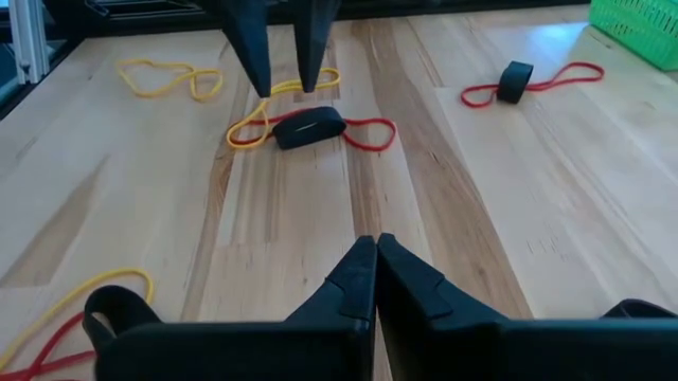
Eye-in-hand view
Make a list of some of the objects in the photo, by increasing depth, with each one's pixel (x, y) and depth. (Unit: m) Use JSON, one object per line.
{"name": "black velcro strap", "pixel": [124, 309], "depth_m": 0.174}
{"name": "yellow rubber band", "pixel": [19, 342], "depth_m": 0.177}
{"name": "black velcro strap", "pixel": [306, 127], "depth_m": 0.268}
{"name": "black velcro strap", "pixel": [514, 80], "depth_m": 0.295}
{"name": "red rubber band", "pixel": [552, 83], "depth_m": 0.323}
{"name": "yellow rubber band", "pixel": [192, 73], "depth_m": 0.360}

